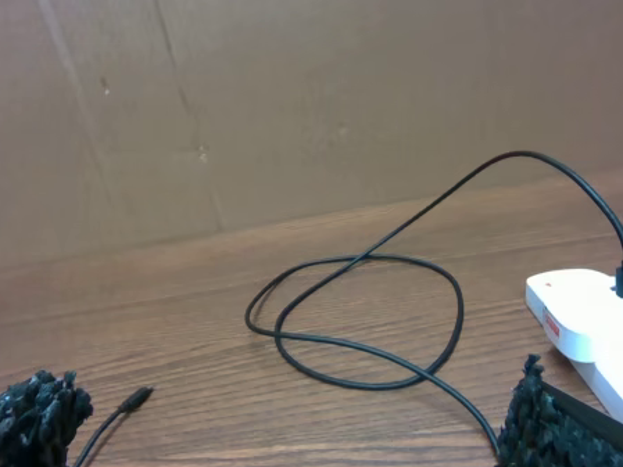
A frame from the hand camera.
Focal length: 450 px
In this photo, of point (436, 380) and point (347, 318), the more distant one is point (347, 318).
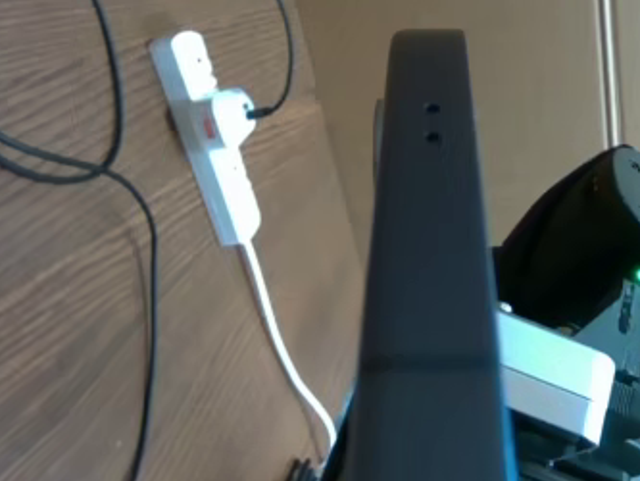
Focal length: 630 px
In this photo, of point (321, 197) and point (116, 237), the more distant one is point (321, 197).
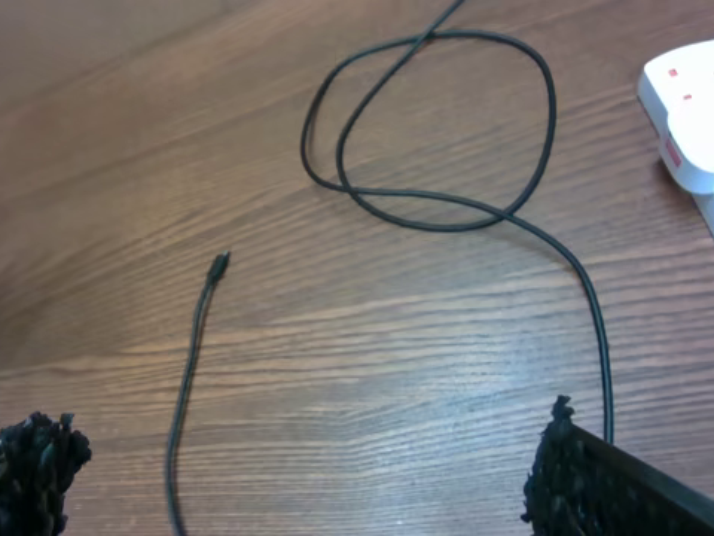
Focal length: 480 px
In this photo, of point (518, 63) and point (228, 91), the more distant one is point (228, 91).
